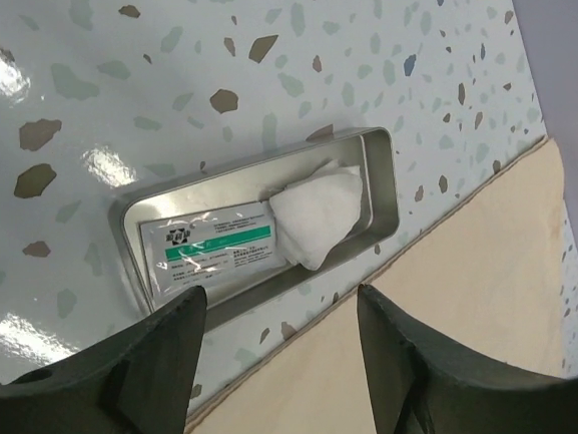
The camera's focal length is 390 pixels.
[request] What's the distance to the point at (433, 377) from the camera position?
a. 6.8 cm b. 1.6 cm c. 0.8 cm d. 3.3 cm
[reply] a.
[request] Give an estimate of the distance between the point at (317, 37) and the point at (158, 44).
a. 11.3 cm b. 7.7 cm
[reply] a.
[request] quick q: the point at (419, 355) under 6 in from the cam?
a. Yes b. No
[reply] a.
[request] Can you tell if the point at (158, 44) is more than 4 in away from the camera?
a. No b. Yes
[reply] b.
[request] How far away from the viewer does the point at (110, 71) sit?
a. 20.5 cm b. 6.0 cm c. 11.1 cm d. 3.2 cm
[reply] a.
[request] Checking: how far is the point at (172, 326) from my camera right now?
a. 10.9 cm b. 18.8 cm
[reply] a.
